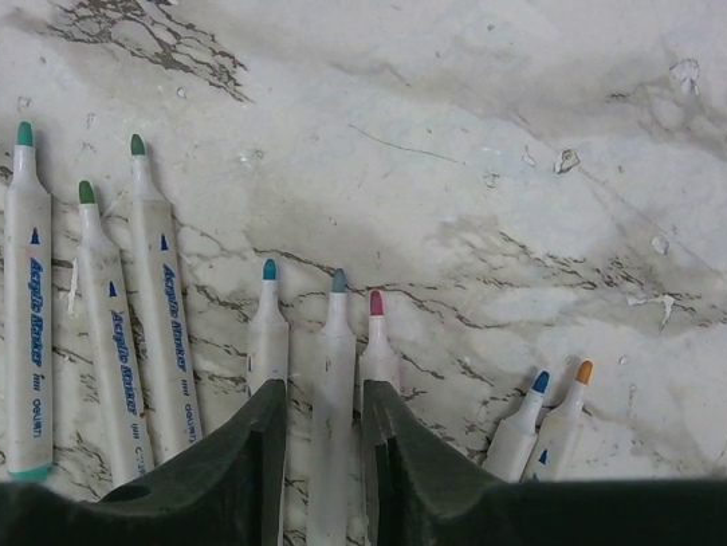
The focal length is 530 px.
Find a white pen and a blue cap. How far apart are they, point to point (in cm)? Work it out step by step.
White pen: at (98, 255), depth ~ 15.9 cm
Blue cap: at (539, 385), depth ~ 16.9 cm
Gap in the image plane ~ 14.2 cm
Depth gap = 16.9 - 15.9 = 1.0 cm
Distance = sqrt(gap in the image plane**2 + depth gap**2) = sqrt(14.2**2 + 1.0**2) = 14.2 cm
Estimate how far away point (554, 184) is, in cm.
16.7
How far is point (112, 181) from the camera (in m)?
0.16
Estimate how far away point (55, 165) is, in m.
0.16
